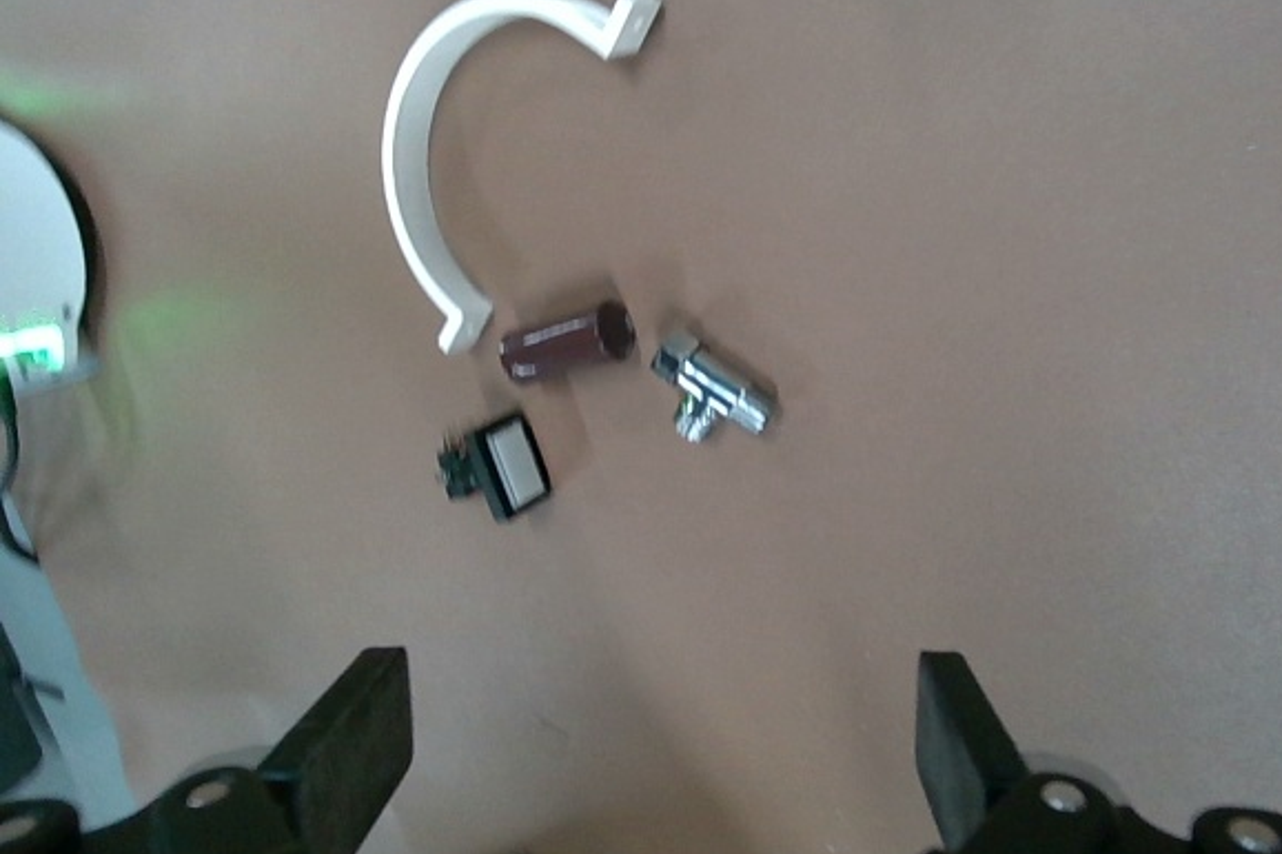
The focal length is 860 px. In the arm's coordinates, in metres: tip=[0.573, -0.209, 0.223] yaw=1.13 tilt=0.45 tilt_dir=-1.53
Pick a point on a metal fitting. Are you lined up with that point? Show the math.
Metal fitting: pixel (717, 391)
Going straight down, the gripper lands at: (902, 373)
Offset right in the picture ≈ -0.079 m
Offset up in the picture ≈ -0.011 m
Picture right, in the arm's axes = (cos(yaw), sin(yaw)) = (cos(1.13), sin(1.13)) = (0.427, 0.904)
Picture up, in the arm's axes = (-sin(yaw), cos(yaw)) = (-0.904, 0.427)
Move = offset right × picture right + offset up × picture up = -0.079 × (0.427, 0.904) + (-0.011) × (-0.904, 0.427) = (-0.024, -0.076) m
New position = tip + move = (0.573, -0.209) + (-0.024, -0.076) = (0.549, -0.285) m
Distance to move = √((-0.024)² + (-0.076)²) = 0.080 m
Lined up (within 0.02 m)? 0.080 ≥ 0.02, so no
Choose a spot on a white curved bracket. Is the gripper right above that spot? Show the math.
White curved bracket: pixel (613, 32)
Going straight down, the gripper lands at: (902, 373)
Offset right in the picture ≈ -0.118 m
Offset up in the picture ≈ 0.141 m
Picture right, in the arm's axes = (cos(yaw), sin(yaw)) = (cos(1.13), sin(1.13)) = (0.427, 0.904)
Picture up, in the arm's axes = (-sin(yaw), cos(yaw)) = (-0.904, 0.427)
Move = offset right × picture right + offset up × picture up = -0.118 × (0.427, 0.904) + 0.141 × (-0.904, 0.427) = (-0.178, -0.046) m
New position = tip + move = (0.573, -0.209) + (-0.178, -0.046) = (0.395, -0.255) m
Distance to move = √((-0.178)² + (-0.046)²) = 0.184 m
Lined up (within 0.02 m)? 0.184 ≥ 0.02, so no
